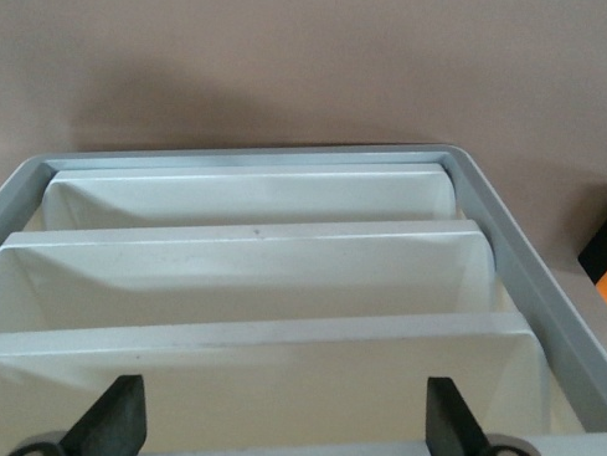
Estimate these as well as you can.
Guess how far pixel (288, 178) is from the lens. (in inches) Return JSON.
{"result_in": 12.2}
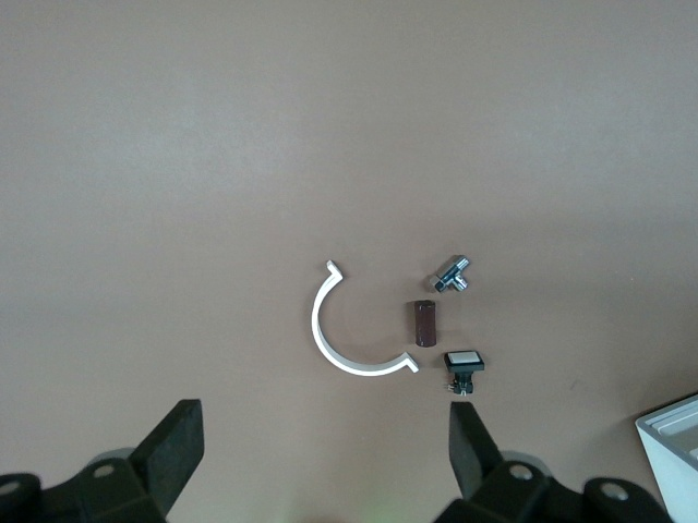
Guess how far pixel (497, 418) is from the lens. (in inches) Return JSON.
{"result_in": 25.3}
